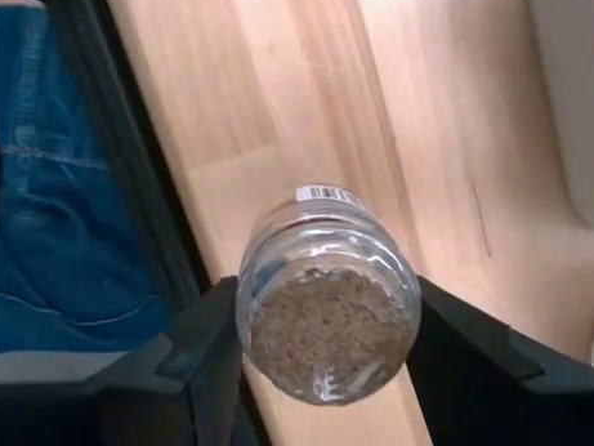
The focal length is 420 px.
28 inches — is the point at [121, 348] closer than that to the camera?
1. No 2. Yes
2. Yes
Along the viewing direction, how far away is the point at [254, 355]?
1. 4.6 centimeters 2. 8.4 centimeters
2. 8.4 centimeters
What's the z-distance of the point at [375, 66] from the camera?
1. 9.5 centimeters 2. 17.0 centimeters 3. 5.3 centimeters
2. 17.0 centimeters
